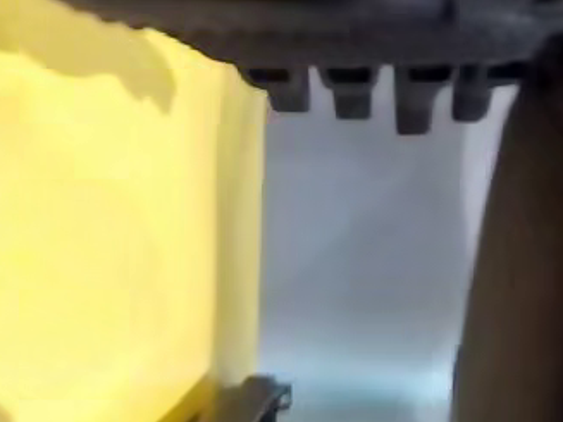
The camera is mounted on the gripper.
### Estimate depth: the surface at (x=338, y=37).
About 2.5 inches

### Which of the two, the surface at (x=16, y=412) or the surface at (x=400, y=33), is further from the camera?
The surface at (x=16, y=412)

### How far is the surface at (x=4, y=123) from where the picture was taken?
About 5.5 inches

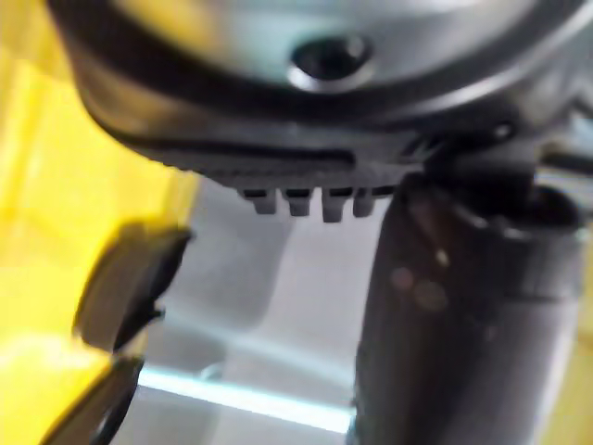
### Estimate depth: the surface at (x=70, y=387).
About 12.8 inches

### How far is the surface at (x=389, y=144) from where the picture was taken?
About 2.0 inches

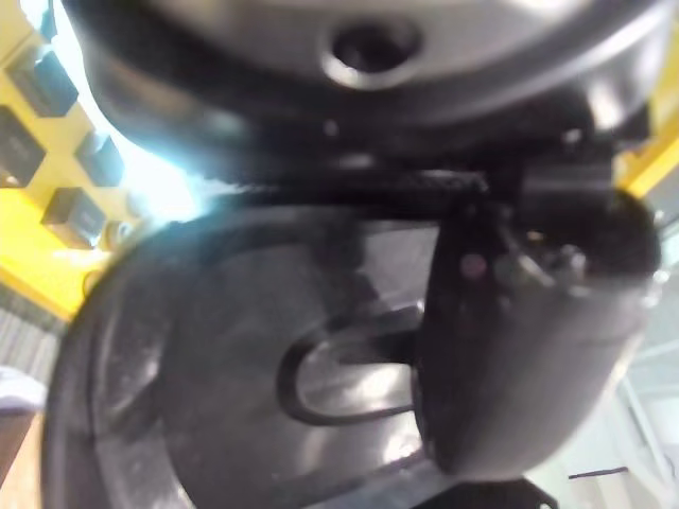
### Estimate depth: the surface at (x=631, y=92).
About 1.8 inches

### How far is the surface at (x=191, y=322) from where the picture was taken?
About 2.9 inches

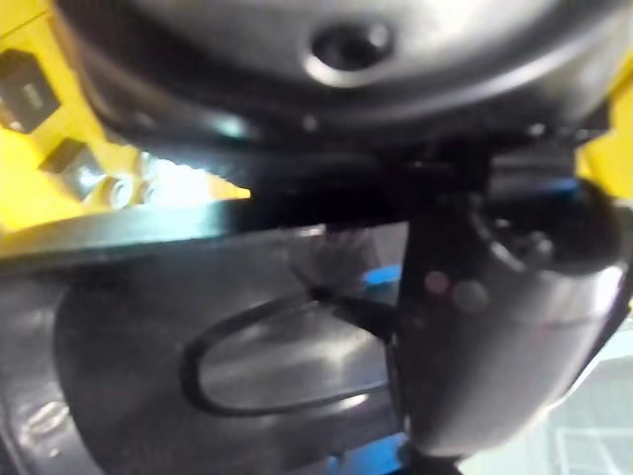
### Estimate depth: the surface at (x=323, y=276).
About 3.8 inches

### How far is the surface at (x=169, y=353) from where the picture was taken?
About 3.6 inches

